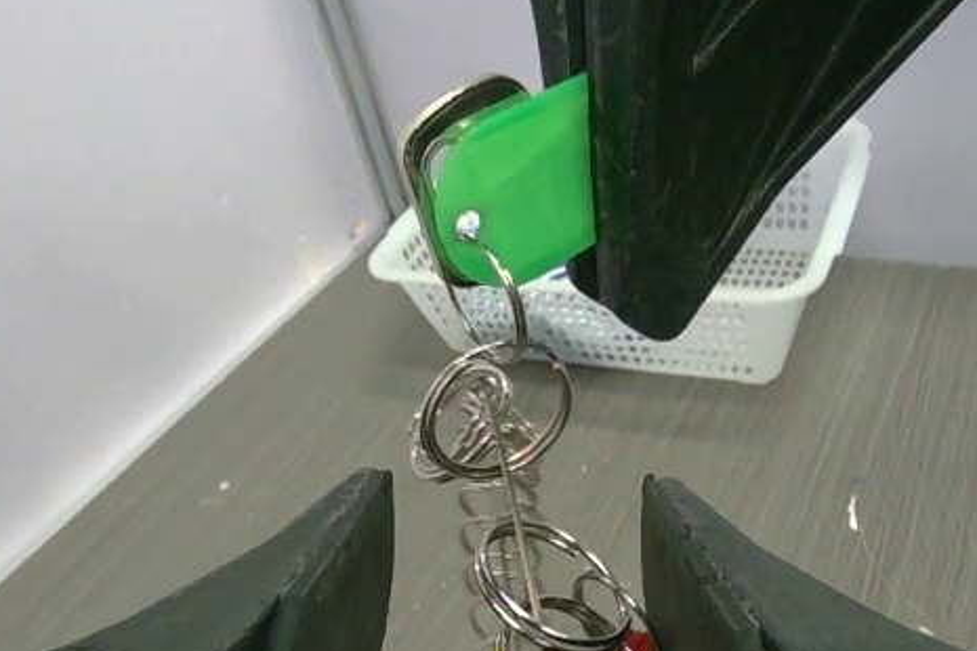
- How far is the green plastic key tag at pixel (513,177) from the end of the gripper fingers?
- 0.058 m
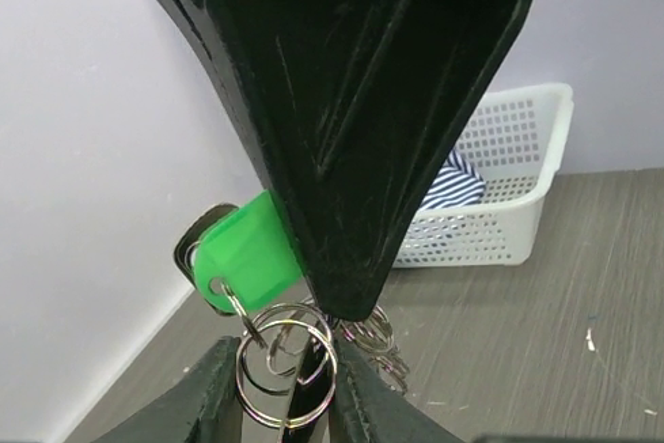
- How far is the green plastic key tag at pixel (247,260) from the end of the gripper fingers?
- 0.029 m
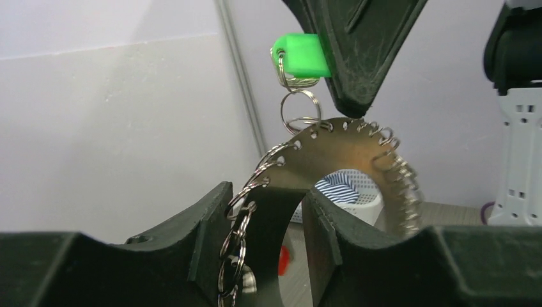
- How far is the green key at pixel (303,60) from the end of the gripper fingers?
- 0.068 m
